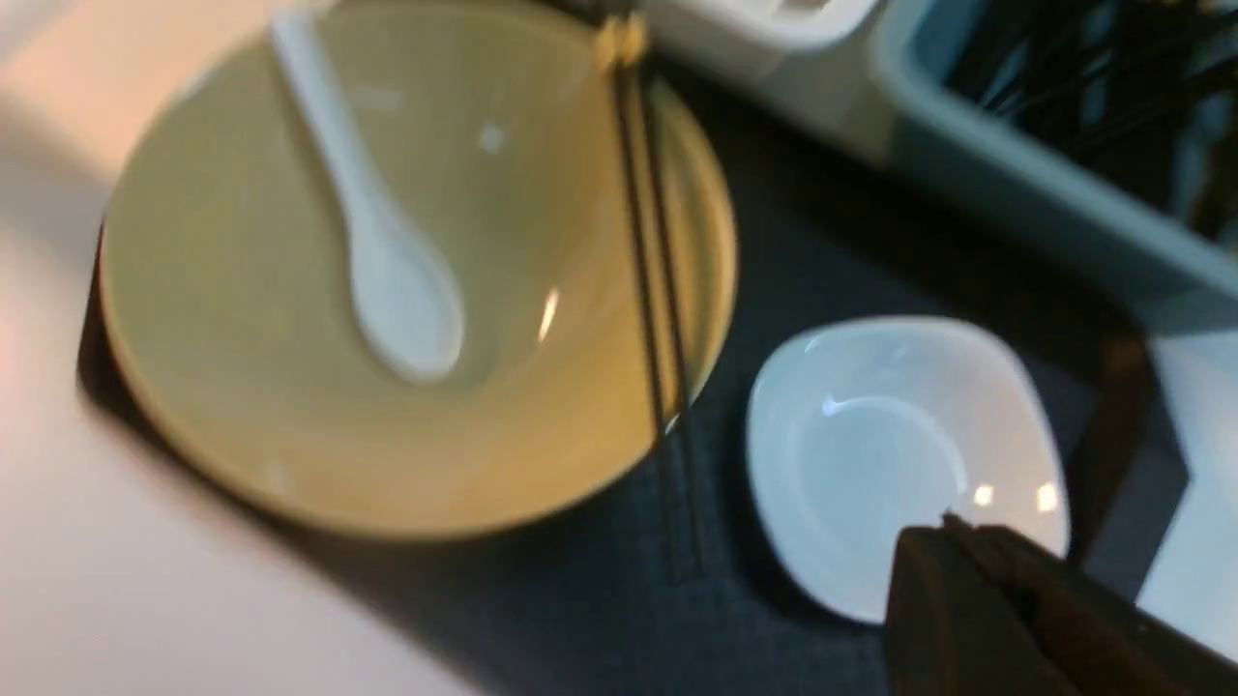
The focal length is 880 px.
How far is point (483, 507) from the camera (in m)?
0.300
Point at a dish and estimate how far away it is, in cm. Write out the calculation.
Location: (869, 454)
Opposite edges: (757, 509), (1039, 405)
Size in pixels = sqrt((1039 - 757)**2 + (509 - 405)**2) = 301 px
Actual size ~ 12.9 cm
Distance = focal length * actual size / size in pixels = 880 * 12.9 / 301 = 37.7 cm
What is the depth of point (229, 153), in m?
0.350
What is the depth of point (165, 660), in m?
0.343
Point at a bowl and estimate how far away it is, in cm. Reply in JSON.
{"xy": [241, 387], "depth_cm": 34.4}
